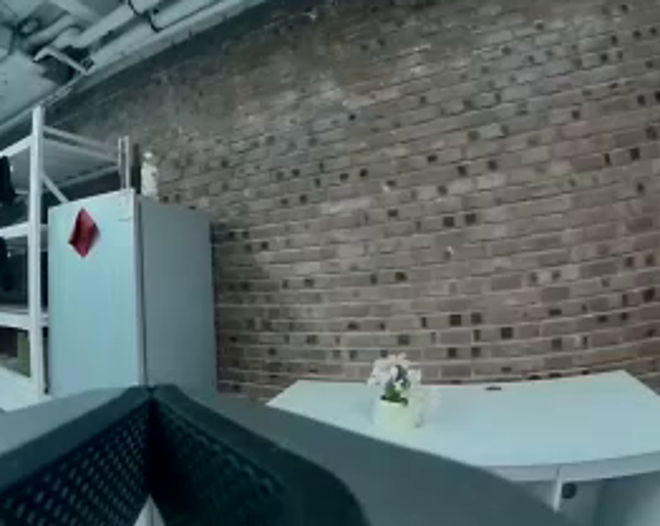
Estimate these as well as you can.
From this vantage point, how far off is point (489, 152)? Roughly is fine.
Maybe 1.4 metres.

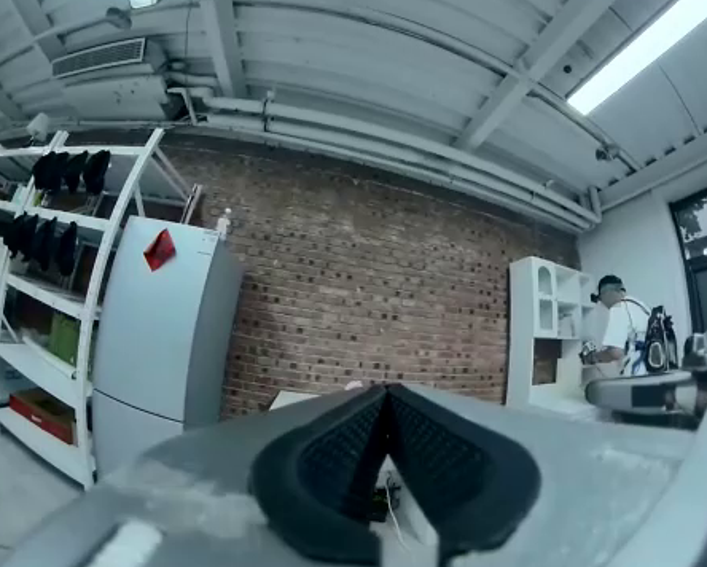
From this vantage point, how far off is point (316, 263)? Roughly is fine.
Maybe 1.6 metres.

